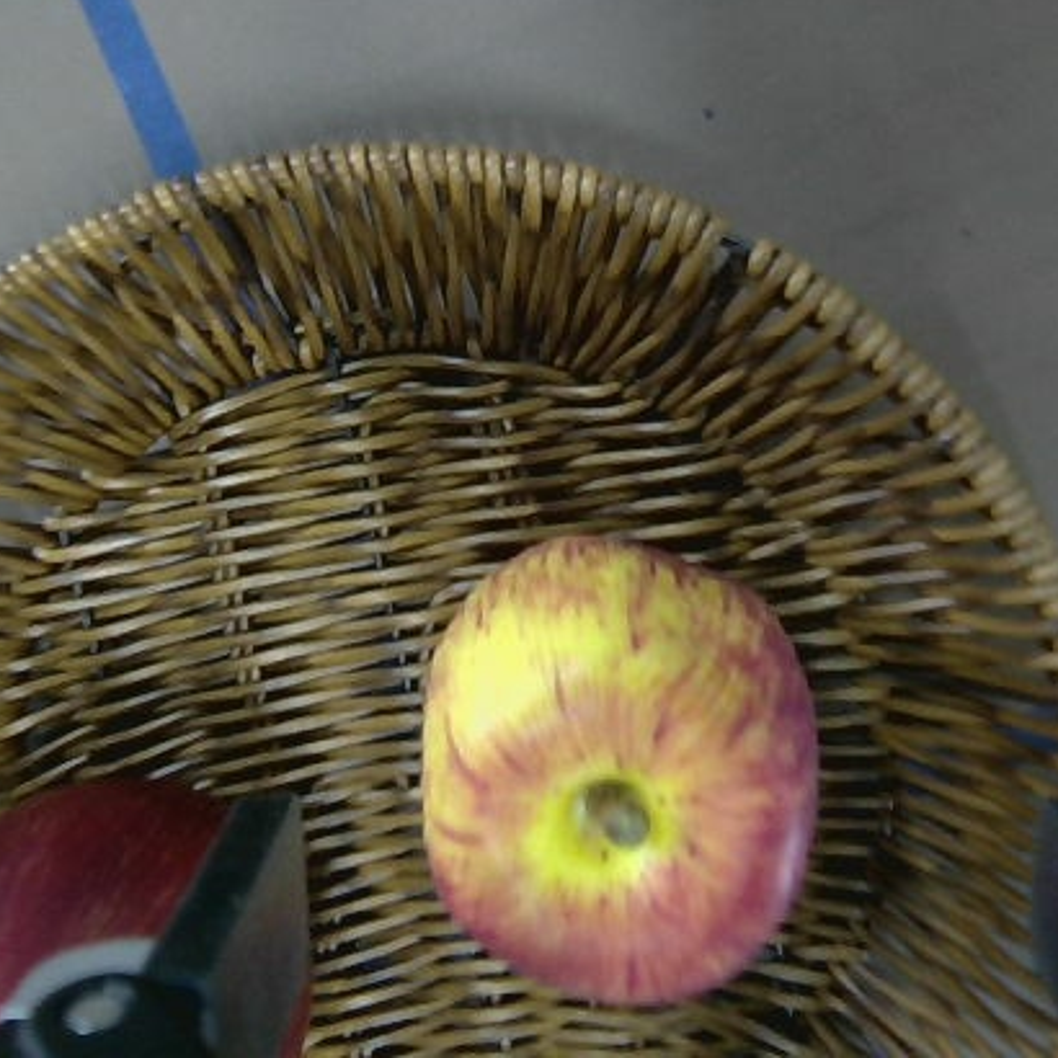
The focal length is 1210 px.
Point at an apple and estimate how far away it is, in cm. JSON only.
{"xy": [620, 734], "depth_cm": 19.7}
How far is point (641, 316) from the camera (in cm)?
22.6
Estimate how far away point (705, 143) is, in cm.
24.4
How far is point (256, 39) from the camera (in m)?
0.25
